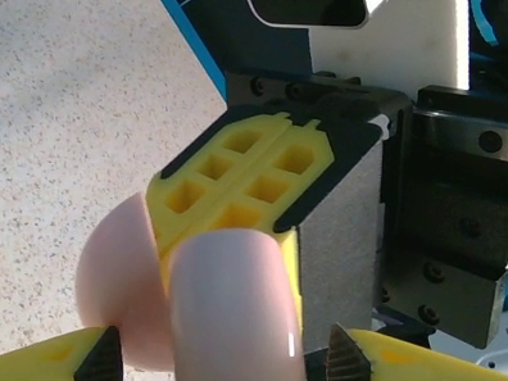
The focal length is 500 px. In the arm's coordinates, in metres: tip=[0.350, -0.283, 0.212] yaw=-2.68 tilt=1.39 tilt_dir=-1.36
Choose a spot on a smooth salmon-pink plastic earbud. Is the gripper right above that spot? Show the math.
Smooth salmon-pink plastic earbud: at (236, 332)
Spot straight below the gripper: left of the image
Error right in the image ≈ -0.017 m (measured parallel to the ground, though from here the point appears right of the landing spot)
Error up in the image ≈ -0.007 m
Image right, in the arm's axes = (cos(yaw), sin(yaw)) = (cos(-2.68), sin(-2.68)) = (-0.895, -0.445)
Image up, in the arm's axes = (-sin(yaw), cos(yaw)) = (0.445, -0.895)
Move = error right × image right + error up × image up = -0.017 × (-0.895, -0.445) + (-0.007) × (0.445, -0.895) = (0.012, 0.014) m
New position = tip + move = (0.350, -0.283) + (0.012, 0.014) = (0.362, -0.269) m
Distance to move = √(0.012² + 0.014²) = 0.018 m
Lined up (within 0.02 m)? 0.018 < 0.02, so yes
